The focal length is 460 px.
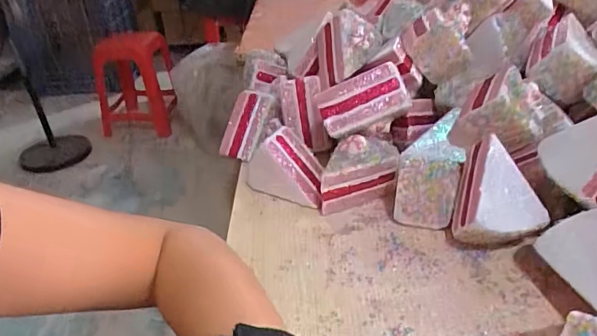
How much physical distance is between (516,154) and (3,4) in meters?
2.13

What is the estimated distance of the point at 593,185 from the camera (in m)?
0.35

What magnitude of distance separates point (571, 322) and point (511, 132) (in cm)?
20.2

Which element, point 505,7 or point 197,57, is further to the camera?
point 197,57

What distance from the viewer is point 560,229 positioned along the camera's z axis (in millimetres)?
361

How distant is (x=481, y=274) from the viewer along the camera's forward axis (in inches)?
15.38

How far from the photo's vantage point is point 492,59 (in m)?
0.52

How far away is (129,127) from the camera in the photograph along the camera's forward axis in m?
2.45

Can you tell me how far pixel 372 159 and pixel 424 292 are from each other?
13.6 cm

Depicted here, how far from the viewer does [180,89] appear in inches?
92.91

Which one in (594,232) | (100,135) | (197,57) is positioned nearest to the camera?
(594,232)

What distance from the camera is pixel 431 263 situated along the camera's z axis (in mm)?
402

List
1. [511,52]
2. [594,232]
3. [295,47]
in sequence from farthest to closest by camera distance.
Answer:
[295,47] > [511,52] > [594,232]

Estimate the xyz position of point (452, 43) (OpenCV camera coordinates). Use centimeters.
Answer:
(16.2, -13.1, 49.6)

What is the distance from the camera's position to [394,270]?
0.40 meters

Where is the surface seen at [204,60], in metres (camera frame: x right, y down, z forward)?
(-0.435, -0.500, 2.151)

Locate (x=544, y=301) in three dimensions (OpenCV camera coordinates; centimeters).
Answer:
(19.0, 10.4, 36.5)

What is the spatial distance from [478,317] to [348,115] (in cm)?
22.1

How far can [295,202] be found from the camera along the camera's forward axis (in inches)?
19.06

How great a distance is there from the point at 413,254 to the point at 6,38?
2.62m

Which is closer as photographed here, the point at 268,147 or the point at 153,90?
the point at 268,147

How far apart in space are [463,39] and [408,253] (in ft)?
0.79

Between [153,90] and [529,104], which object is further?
[153,90]
